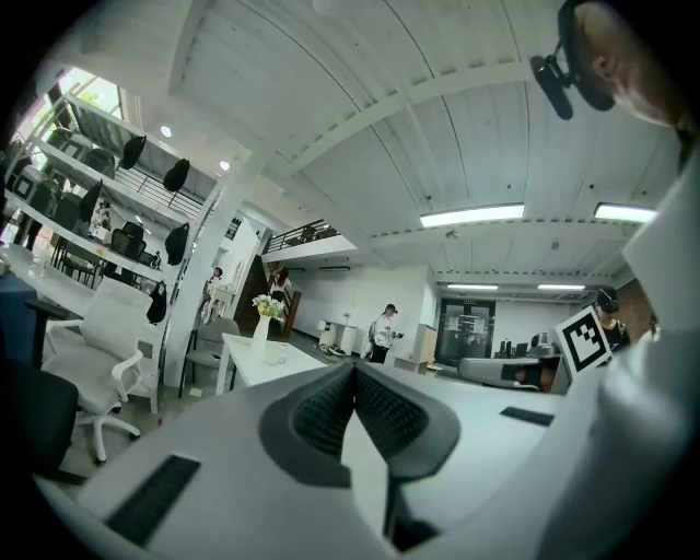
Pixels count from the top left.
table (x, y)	(255,364)
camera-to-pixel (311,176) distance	6.9 ft
